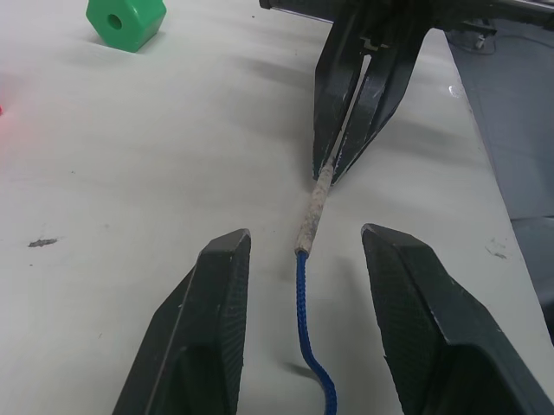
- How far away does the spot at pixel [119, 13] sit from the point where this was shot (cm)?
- The depth is 16.2 centimetres.
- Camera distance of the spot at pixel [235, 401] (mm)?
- Around 70 millimetres.
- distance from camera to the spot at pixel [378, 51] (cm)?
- About 12.7 centimetres.
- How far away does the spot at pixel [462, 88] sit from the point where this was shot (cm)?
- Its depth is about 20.7 centimetres.
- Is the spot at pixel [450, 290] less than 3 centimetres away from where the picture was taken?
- No.
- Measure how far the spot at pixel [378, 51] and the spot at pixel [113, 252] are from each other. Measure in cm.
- ~11.8 centimetres
